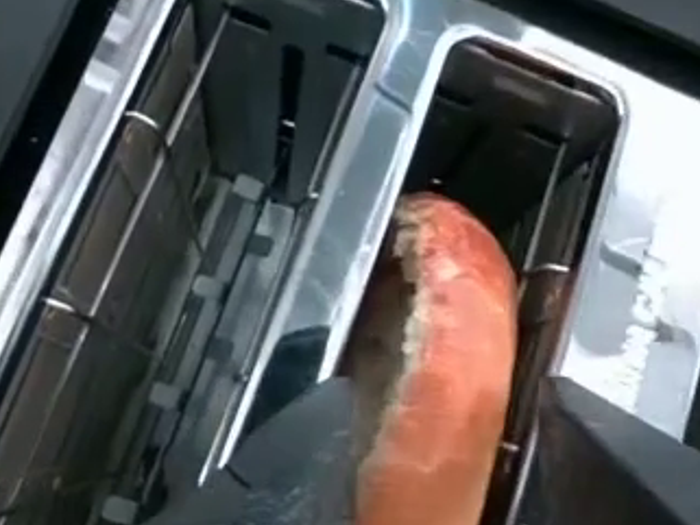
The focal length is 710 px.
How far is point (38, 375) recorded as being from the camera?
0.113 metres

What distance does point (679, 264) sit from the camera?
11.6 centimetres

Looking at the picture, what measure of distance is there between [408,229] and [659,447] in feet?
0.177

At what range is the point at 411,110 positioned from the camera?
0.380ft

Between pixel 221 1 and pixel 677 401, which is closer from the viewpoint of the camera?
pixel 677 401

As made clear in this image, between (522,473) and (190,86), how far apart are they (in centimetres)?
9.2

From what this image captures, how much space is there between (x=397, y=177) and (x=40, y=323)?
0.191 feet

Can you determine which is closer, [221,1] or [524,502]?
[524,502]

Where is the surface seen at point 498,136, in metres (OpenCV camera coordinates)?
(0.029, -0.025, 0.138)

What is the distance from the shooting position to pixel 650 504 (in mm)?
67

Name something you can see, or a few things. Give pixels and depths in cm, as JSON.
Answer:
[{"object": "bagel", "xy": [432, 377], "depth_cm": 10.5}]

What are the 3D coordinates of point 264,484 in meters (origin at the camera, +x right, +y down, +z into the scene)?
(-0.008, 0.022, 0.071)

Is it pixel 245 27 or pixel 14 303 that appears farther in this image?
pixel 245 27

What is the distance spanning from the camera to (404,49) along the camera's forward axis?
0.118 meters

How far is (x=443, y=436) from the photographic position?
0.336 feet

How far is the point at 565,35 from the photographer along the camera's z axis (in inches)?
4.84

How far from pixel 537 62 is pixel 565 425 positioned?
64mm

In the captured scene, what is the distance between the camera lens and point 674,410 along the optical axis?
110mm
